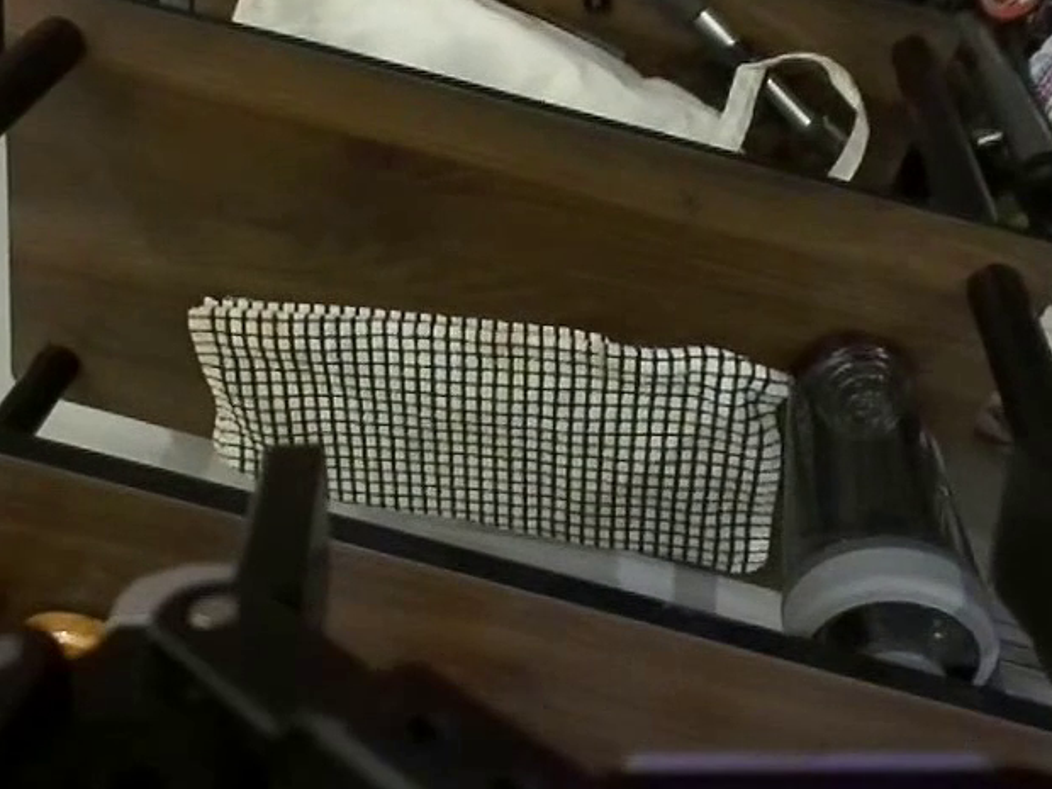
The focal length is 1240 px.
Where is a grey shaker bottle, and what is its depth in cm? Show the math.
Location: (856, 508)
Edge pixels: (772, 554), (950, 497)
Span in the image = sqrt((950 - 772)**2 + (554 - 497)**2) = 187 px
Real span ~ 9.8 cm
Distance from the camera = focal length * real span / span in the image = 1240 * 9.8 / 187 = 65.0 cm
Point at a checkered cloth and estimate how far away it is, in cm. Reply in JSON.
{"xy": [499, 423], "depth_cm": 82.2}
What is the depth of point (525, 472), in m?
0.840
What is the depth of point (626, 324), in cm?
77.3
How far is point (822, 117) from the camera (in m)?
1.000
